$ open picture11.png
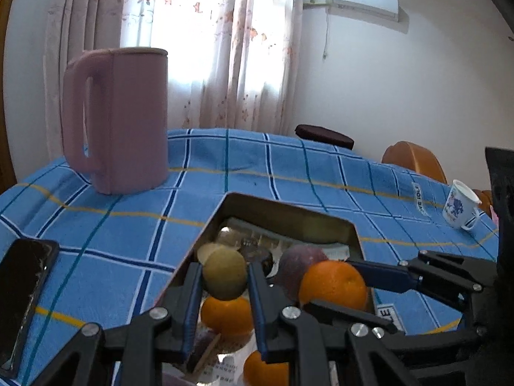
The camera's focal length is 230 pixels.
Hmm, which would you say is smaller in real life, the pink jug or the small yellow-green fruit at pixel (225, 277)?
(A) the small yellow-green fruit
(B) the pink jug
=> (A) the small yellow-green fruit
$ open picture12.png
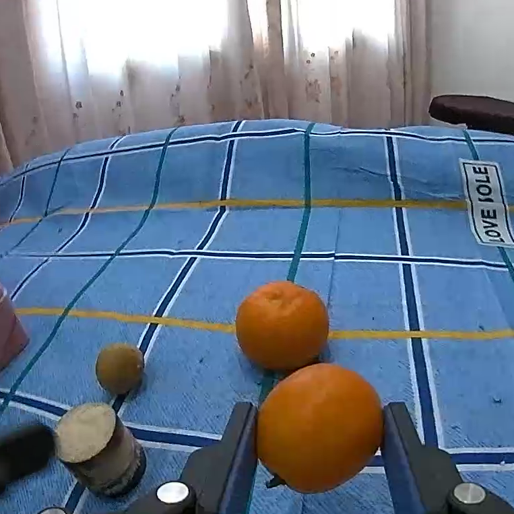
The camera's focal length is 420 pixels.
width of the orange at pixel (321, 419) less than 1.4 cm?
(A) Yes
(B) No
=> (B) No
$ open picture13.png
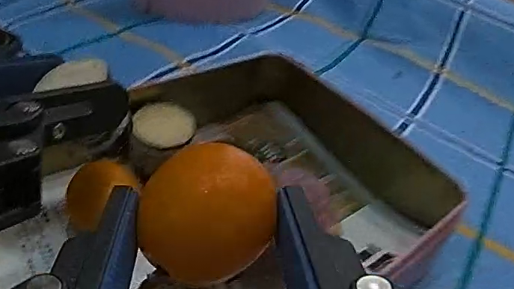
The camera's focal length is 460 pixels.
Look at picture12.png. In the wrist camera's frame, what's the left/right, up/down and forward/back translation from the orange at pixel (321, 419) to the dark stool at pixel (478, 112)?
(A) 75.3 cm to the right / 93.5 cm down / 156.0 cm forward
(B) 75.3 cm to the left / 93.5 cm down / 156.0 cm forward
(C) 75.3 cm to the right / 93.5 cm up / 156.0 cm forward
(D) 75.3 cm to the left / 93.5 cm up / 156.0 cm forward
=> (C) 75.3 cm to the right / 93.5 cm up / 156.0 cm forward
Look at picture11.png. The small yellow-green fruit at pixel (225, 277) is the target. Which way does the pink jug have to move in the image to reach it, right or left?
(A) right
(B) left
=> (A) right
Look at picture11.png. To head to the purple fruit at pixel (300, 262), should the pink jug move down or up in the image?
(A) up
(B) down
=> (B) down
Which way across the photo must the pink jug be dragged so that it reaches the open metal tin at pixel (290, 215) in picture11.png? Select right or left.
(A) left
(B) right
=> (B) right
